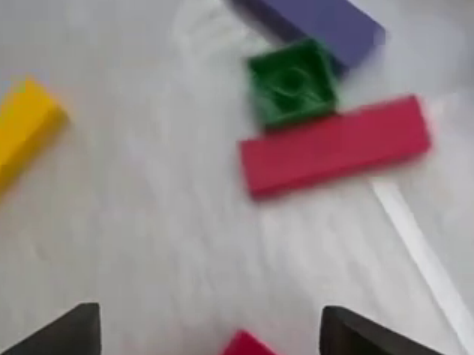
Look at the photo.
In image pixel coordinates, with x growing rightward, does the red long block @ 374,137 have a smaller x value than the small green block @ 291,75? -> no
If the red long block @ 374,137 were pushed directly toward the centre of the photo, which way would it move in the image, right or left? -> left
